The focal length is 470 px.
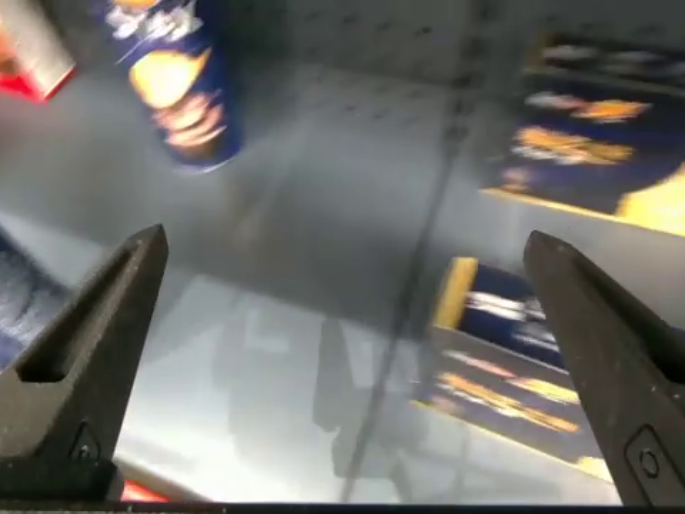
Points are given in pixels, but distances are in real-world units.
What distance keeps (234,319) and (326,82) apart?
21.8 cm

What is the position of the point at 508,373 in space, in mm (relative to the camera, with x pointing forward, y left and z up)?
(204, -71, -50)

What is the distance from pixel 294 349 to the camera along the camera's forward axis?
0.972 feet

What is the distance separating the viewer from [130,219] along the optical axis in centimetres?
35.3

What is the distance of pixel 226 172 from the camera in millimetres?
375

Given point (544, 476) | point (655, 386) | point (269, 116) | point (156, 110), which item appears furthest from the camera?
point (269, 116)

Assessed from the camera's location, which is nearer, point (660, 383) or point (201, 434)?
point (660, 383)

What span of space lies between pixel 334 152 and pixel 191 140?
111 mm

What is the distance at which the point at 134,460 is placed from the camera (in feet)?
0.862

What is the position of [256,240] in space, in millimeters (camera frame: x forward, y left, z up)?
(341, 64, 12)

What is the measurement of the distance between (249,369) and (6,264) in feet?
0.499

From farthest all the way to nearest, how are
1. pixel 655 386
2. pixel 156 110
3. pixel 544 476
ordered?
pixel 156 110
pixel 544 476
pixel 655 386

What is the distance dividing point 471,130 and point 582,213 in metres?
0.101

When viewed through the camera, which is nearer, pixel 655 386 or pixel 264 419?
pixel 655 386

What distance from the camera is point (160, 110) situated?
0.330 meters

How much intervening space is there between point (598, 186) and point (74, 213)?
385mm

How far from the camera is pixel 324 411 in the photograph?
276 mm

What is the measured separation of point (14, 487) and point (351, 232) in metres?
0.292

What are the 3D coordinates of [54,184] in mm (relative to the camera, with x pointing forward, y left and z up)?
(377, 242, 61)

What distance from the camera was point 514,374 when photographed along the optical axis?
0.666 feet

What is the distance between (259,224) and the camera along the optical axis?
1.142 feet

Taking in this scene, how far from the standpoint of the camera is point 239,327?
304 mm
